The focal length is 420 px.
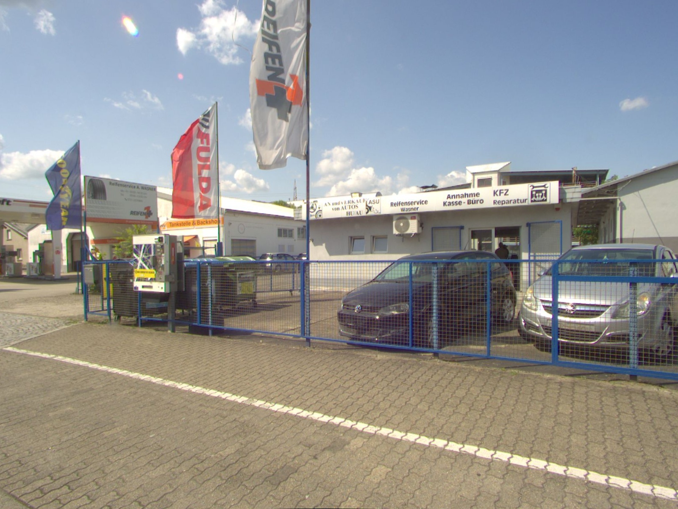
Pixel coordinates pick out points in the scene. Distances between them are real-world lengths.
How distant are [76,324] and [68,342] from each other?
201cm

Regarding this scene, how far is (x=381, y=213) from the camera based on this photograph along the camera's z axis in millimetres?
15081

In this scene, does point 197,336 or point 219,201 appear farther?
point 219,201

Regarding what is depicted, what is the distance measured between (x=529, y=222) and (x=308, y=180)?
961 cm

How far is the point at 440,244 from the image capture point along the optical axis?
1474 centimetres

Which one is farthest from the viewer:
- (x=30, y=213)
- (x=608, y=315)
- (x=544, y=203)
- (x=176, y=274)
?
(x=30, y=213)

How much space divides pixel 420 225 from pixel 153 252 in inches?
382

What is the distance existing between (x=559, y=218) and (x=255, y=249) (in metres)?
23.9

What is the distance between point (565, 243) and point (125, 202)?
492 inches

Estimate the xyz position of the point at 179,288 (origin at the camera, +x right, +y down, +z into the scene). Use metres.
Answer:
(-3.04, 0.62, 7.79)

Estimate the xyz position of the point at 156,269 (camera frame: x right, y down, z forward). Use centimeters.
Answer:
(-337, 27, 753)

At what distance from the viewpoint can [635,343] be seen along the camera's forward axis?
14.2ft

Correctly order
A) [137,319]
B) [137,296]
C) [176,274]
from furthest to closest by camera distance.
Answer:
[137,319], [137,296], [176,274]

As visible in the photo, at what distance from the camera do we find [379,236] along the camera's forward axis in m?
16.2

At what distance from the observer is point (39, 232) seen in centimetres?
4303

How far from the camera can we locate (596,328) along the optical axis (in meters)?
5.18

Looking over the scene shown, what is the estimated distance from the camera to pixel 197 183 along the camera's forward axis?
41.5 ft

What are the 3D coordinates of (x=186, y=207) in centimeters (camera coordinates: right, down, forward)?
(-463, -138, 1243)

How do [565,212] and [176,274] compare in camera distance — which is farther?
[565,212]

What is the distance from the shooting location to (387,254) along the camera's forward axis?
620 inches

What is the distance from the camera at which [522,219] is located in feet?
44.2

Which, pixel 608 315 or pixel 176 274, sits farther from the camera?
pixel 176 274

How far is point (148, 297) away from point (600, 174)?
261 ft
